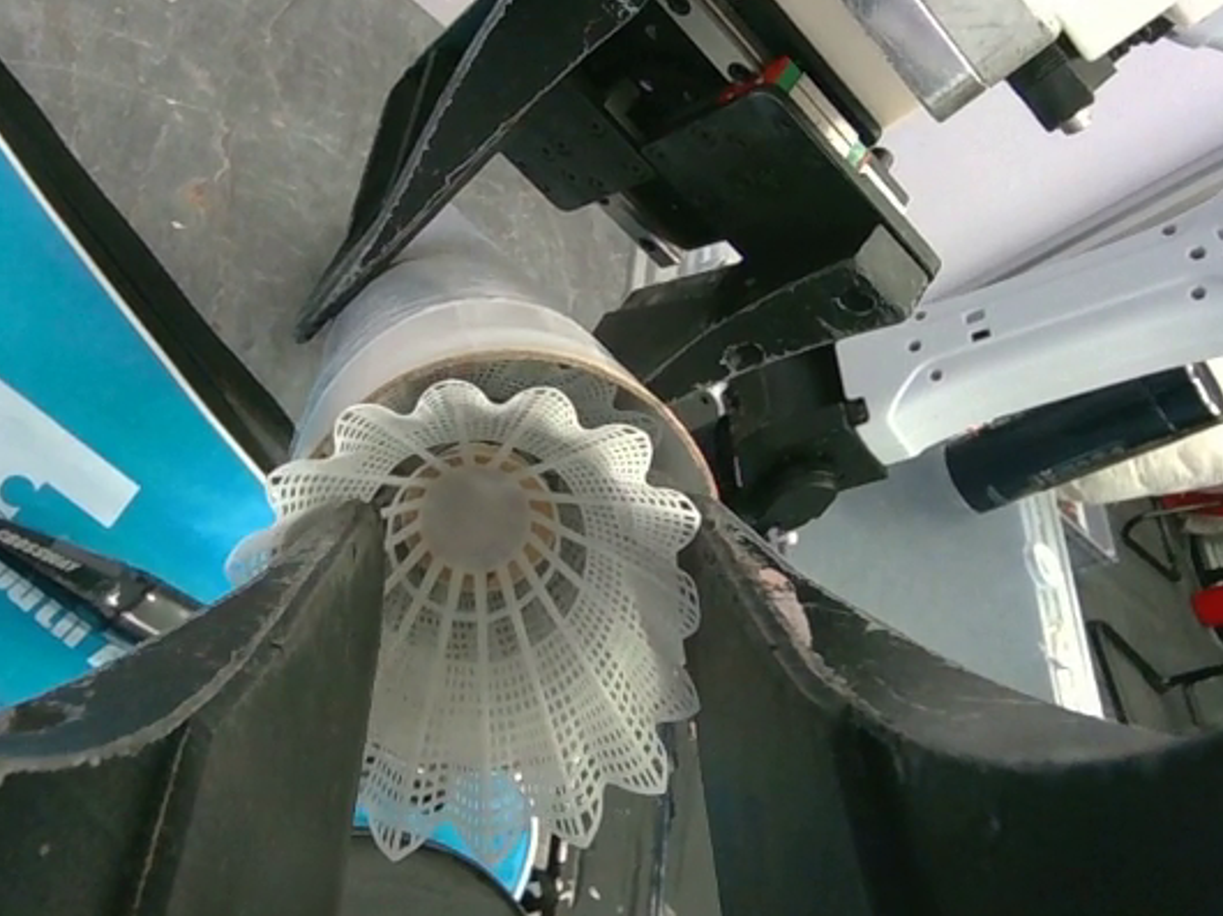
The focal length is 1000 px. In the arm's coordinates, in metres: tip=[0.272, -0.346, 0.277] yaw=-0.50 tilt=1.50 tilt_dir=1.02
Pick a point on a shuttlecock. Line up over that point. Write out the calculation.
Shuttlecock: at (536, 594)
Going straight down, the gripper lands at: (498, 535)
Gap right in the picture ~ 0.007 m
Gap up in the picture ~ -0.009 m
Picture right, in the arm's axes = (cos(yaw), sin(yaw)) = (cos(-0.50), sin(-0.50)) = (0.878, -0.479)
Picture up, in the arm's axes = (-sin(yaw), cos(yaw)) = (0.479, 0.878)
Move = gap right * picture right + gap up * picture up = 0.007 * (0.878, -0.479) + (-0.009) * (0.479, 0.878) = (0.002, -0.011) m
New position = tip + move = (0.272, -0.346) + (0.002, -0.011) = (0.274, -0.357) m
Length of the move = sqrt(0.002**2 + (-0.011)**2) = 0.011 m
Lined up before the move (within 0.02 m)? 0.011 < 0.02, so yes
